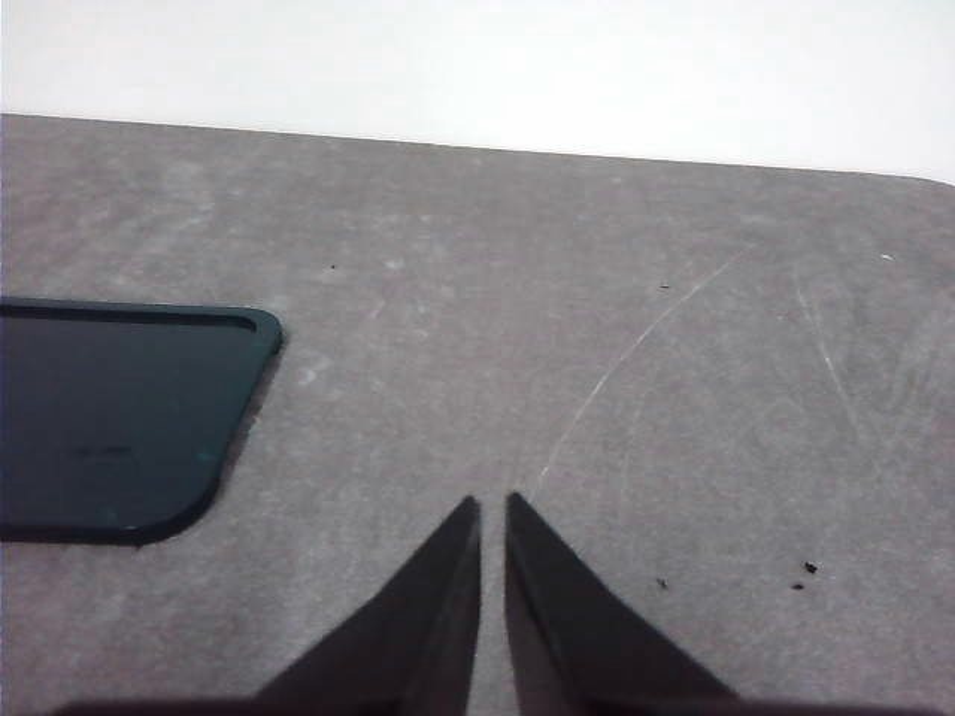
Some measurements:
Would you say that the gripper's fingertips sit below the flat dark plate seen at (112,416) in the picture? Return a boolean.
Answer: true
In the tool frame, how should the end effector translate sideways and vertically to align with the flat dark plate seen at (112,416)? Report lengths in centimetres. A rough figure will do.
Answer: 17 left; 6 down
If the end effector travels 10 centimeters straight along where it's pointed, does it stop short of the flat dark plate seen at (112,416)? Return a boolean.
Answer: true
